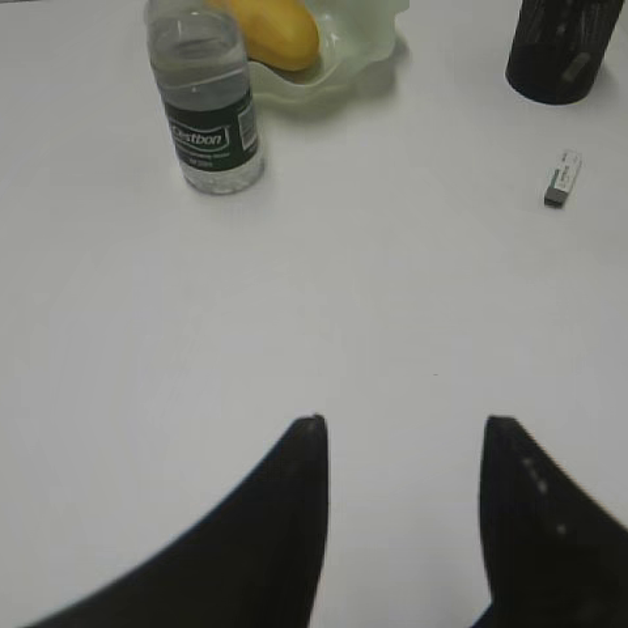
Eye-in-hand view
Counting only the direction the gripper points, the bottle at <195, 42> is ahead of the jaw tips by 0.32 m.
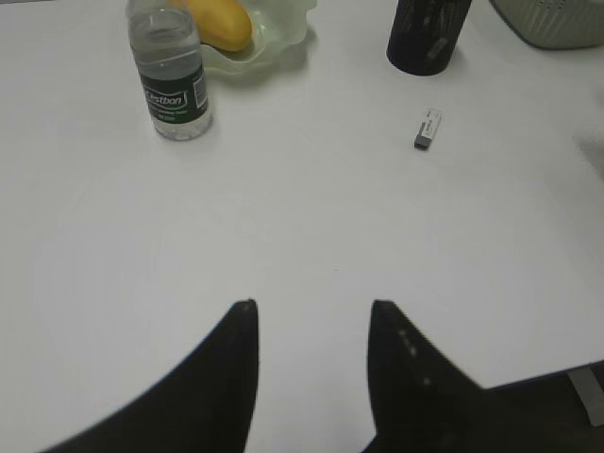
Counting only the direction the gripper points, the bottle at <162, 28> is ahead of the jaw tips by 0.31 m.
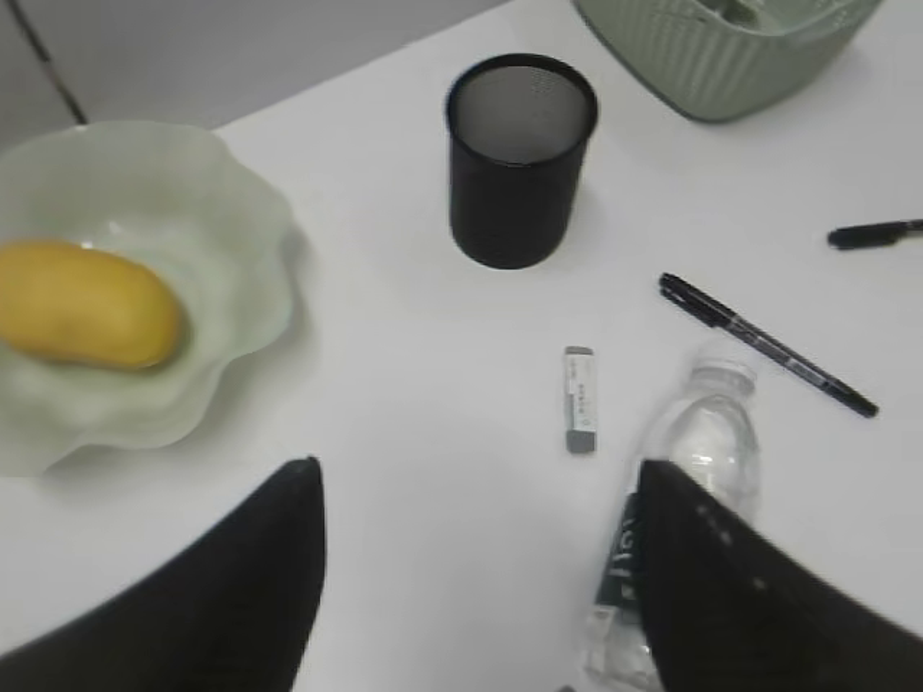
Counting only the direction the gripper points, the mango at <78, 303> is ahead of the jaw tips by 0.23 m.
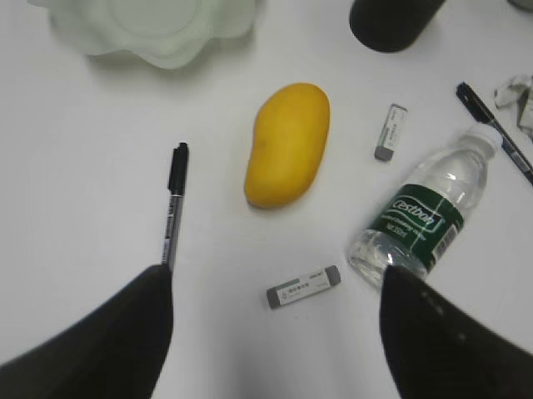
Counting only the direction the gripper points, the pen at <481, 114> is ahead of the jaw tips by 0.30 m.
